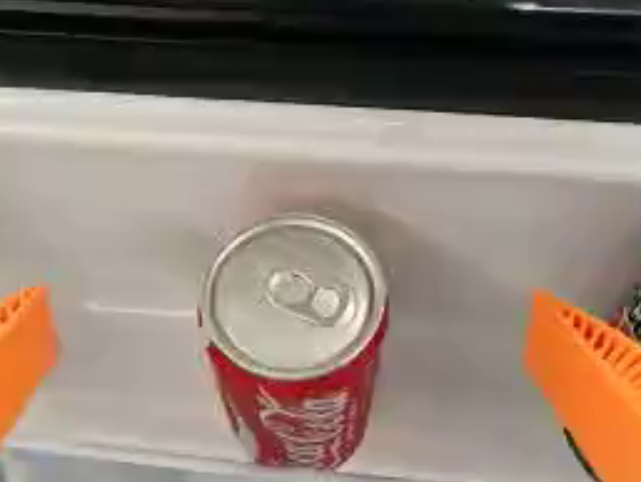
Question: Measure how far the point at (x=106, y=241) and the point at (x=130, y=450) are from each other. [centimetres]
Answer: 7.9

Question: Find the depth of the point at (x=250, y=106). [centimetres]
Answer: 16.3

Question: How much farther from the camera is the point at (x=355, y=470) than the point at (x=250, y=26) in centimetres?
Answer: 9.4

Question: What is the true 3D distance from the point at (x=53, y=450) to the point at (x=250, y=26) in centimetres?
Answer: 17.9

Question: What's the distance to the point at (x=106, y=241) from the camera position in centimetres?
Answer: 23.3

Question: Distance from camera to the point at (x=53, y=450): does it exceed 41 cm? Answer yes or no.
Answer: no

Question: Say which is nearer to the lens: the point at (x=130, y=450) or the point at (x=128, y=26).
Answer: point at (x=128, y=26)

